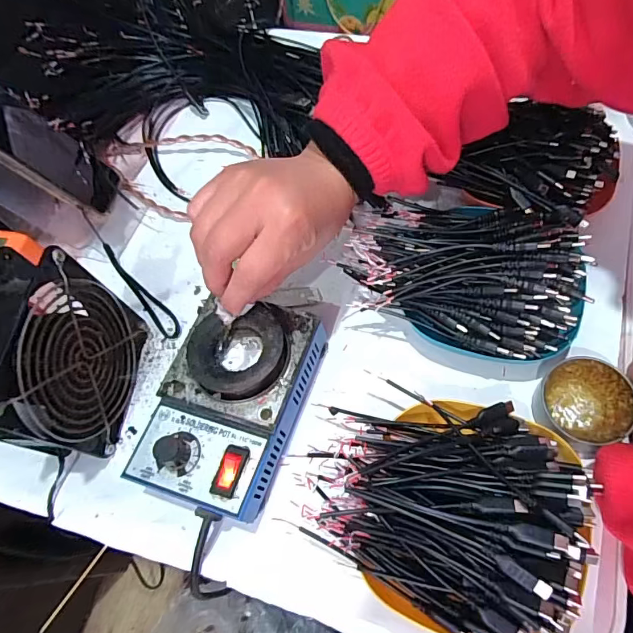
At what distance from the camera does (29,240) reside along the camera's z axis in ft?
1.50

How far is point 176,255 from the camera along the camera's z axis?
1.477ft

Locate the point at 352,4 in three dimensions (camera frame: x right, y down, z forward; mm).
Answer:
(79, -598, 879)

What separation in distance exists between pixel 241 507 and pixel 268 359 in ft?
0.32

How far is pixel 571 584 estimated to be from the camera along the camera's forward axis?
0.681 ft

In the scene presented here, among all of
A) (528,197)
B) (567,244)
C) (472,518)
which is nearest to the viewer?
(472,518)

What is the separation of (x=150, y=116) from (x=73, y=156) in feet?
0.41

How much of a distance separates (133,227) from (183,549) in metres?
0.31

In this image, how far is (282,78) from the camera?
1.567 feet

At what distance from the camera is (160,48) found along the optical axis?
1.809 ft

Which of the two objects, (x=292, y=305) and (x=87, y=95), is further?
(x=87, y=95)

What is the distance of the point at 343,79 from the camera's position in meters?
0.30

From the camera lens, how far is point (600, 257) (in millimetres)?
365

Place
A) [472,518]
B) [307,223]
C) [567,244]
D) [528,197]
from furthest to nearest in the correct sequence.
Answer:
[528,197] → [567,244] → [307,223] → [472,518]

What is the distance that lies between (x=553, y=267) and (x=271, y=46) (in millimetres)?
398

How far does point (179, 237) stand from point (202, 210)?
0.17 metres

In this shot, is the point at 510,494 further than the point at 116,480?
No

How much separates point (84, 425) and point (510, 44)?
389 millimetres

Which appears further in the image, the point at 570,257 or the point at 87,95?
the point at 87,95

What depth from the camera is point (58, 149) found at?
44.4cm

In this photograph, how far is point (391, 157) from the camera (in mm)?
304

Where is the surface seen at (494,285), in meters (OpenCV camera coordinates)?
(0.128, -0.021, 0.301)

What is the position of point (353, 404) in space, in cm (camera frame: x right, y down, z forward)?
(3.2, 7.0, 34.3)
